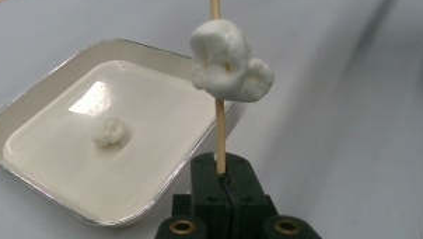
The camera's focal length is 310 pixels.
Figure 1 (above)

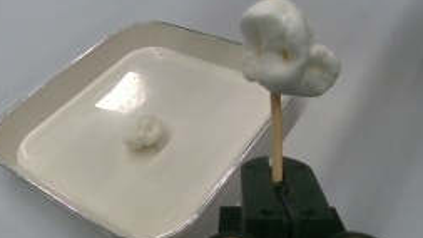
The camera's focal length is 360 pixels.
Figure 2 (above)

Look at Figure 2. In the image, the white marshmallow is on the left.
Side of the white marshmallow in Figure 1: left.
